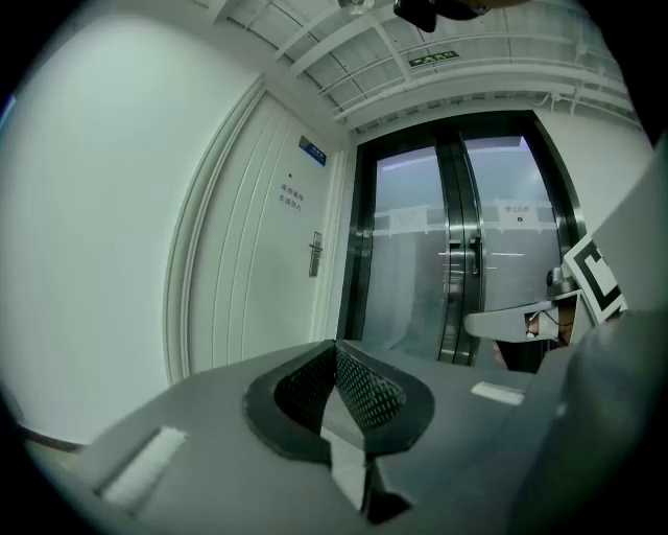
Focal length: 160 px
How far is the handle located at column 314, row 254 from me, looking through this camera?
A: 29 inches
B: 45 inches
B
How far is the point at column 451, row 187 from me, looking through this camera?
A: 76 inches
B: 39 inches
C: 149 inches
B
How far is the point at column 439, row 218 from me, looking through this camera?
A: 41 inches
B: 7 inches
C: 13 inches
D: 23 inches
A
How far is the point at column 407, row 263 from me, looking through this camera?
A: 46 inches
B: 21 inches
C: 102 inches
A
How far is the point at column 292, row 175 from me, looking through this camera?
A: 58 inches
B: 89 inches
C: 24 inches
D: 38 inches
D
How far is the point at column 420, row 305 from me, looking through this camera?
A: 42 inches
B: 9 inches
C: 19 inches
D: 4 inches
A
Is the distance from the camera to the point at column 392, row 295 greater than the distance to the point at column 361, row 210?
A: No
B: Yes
A
